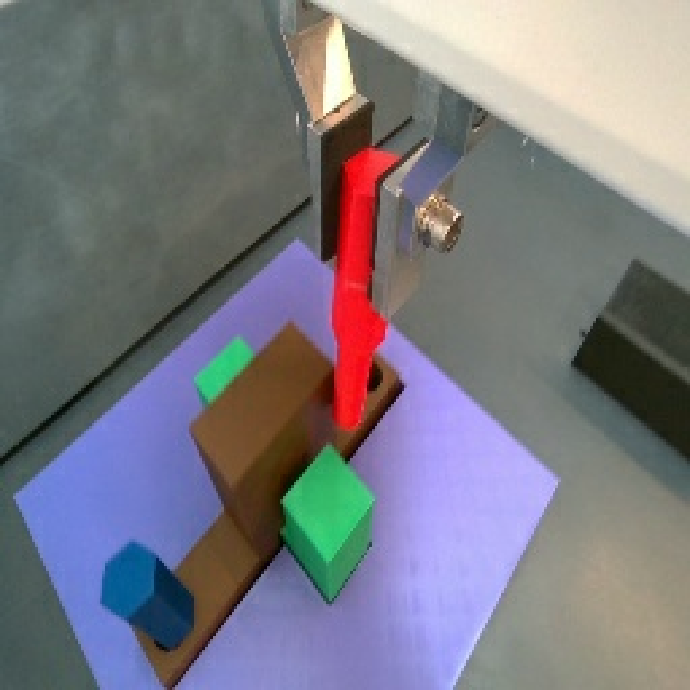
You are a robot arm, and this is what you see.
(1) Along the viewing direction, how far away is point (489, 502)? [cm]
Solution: 24.2 cm
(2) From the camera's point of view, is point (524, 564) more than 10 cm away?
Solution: yes
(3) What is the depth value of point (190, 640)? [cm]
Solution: 20.0 cm
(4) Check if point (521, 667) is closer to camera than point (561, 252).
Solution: yes
